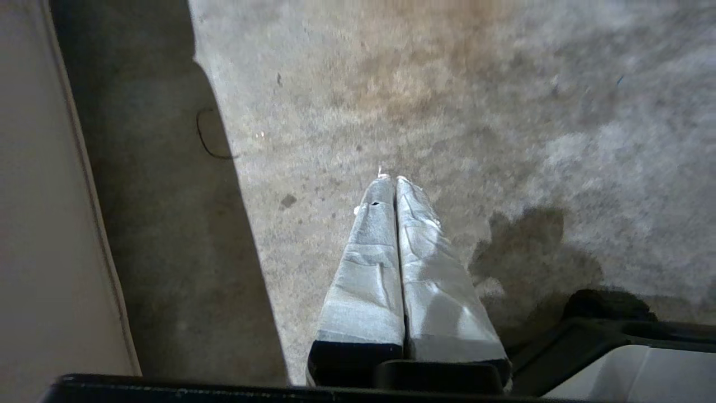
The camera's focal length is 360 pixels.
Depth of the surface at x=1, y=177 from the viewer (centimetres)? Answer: approximately 31.7 centimetres
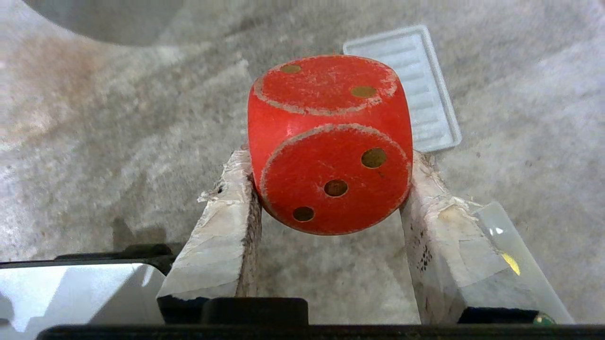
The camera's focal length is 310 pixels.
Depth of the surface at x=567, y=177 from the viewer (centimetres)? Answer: approximately 58.1 centimetres
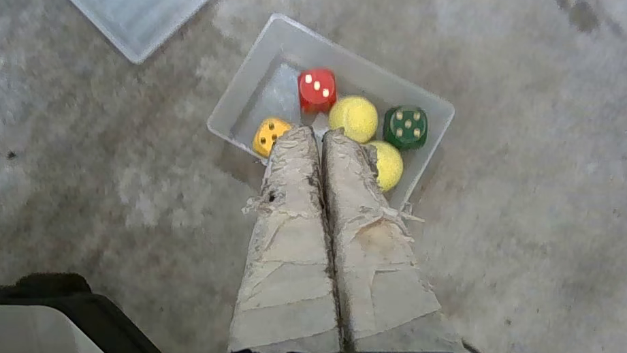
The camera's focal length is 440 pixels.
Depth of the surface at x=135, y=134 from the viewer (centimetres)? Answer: approximately 61.7 centimetres
